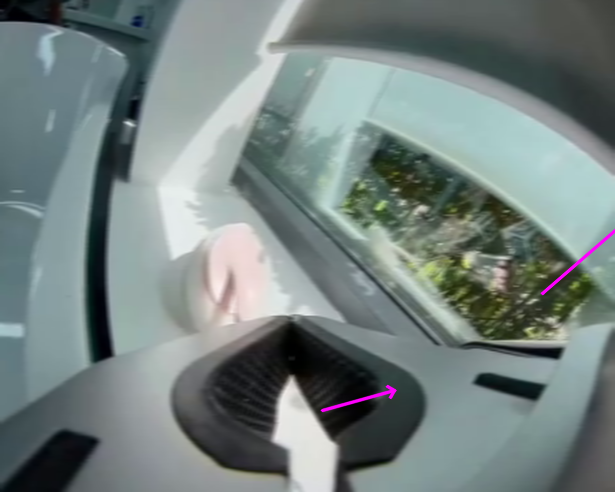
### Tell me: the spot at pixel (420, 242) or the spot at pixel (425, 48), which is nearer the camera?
the spot at pixel (425, 48)

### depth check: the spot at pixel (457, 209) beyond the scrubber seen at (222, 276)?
yep

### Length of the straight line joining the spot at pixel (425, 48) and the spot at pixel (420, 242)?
19.1 in

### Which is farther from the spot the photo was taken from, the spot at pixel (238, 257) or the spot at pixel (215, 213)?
the spot at pixel (215, 213)

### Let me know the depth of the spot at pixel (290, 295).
12.4 in

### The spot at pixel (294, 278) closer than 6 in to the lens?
nope

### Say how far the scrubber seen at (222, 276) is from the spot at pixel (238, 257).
1.2 in

